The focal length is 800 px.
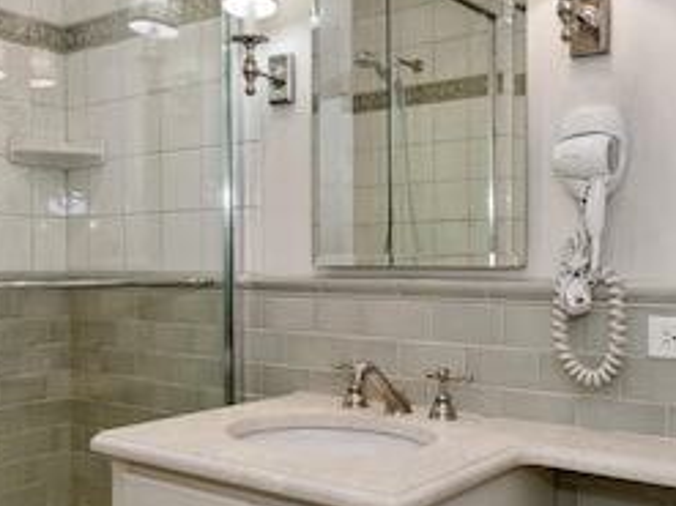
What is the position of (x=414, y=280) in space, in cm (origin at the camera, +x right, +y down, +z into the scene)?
(18, 7, 183)

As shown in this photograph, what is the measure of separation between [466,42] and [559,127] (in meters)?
0.29

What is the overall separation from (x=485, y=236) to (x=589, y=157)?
301 millimetres

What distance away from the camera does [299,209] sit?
2.05 m

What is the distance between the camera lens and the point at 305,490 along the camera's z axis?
116 centimetres

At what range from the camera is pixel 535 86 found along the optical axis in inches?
64.9

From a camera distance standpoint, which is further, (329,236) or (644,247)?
(329,236)

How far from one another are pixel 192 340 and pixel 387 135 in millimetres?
770

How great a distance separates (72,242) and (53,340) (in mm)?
259

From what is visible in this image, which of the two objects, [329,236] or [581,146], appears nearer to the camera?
[581,146]

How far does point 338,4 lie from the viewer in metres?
1.96

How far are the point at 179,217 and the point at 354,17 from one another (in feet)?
2.32

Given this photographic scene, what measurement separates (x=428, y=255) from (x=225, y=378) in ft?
2.29

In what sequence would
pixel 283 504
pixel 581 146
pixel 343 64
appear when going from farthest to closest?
pixel 343 64 > pixel 581 146 > pixel 283 504

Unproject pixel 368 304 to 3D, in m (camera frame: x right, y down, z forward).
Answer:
(0.07, 0.13, 1.89)

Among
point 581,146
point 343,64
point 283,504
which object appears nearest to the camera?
point 283,504

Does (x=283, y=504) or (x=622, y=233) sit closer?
(x=283, y=504)

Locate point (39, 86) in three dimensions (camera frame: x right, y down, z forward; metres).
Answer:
(-0.76, -0.42, 2.04)

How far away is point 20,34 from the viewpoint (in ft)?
6.61

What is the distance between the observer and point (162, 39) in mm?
2197

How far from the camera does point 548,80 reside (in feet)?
5.36

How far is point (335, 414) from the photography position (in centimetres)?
170

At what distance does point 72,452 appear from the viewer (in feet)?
7.06
